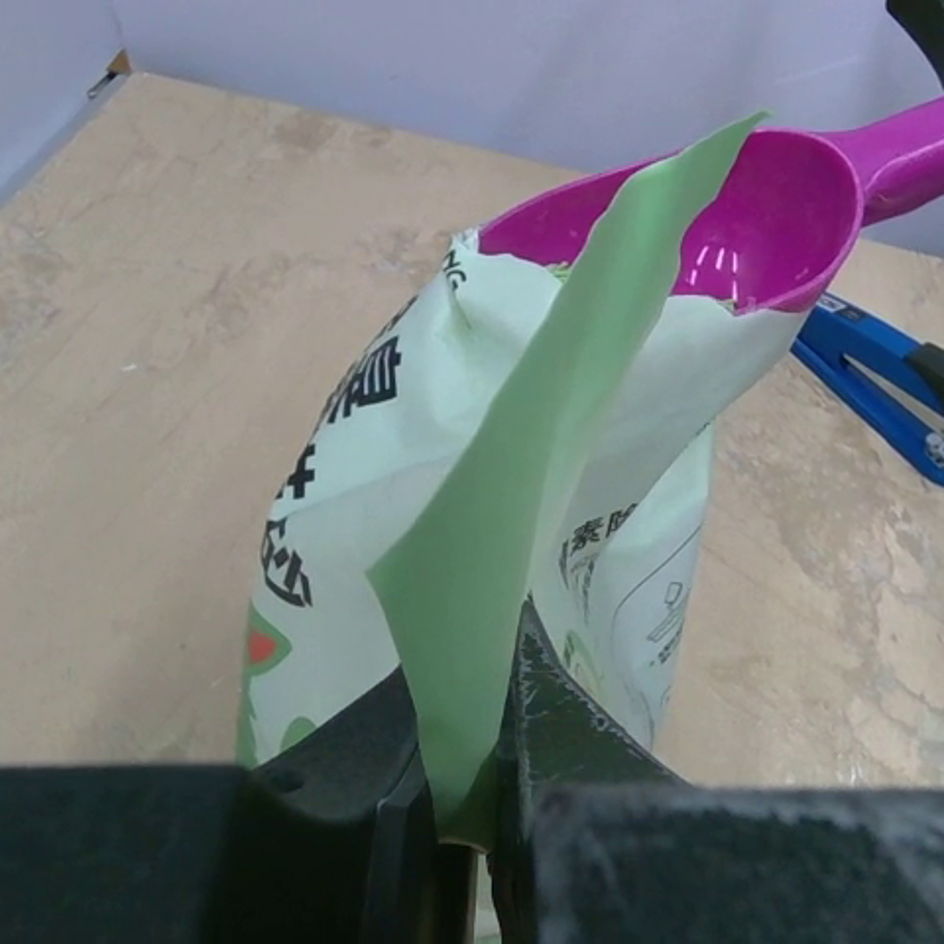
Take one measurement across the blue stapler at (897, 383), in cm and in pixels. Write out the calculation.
True span ~ 6.0 cm
Edge pixels: (871, 426), (924, 343)
Apparent span = sqrt((924 - 871)**2 + (426 - 343)**2) = 98 px
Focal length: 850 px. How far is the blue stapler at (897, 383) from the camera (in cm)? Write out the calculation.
Depth = focal length * true span / apparent span = 850 * 6.0 / 98 = 52.0 cm
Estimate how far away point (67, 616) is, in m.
0.397
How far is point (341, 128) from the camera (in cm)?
64.9
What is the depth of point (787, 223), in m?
0.239
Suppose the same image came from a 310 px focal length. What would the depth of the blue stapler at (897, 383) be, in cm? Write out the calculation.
Depth = focal length * true span / apparent span = 310 * 6.0 / 98 = 19.0 cm
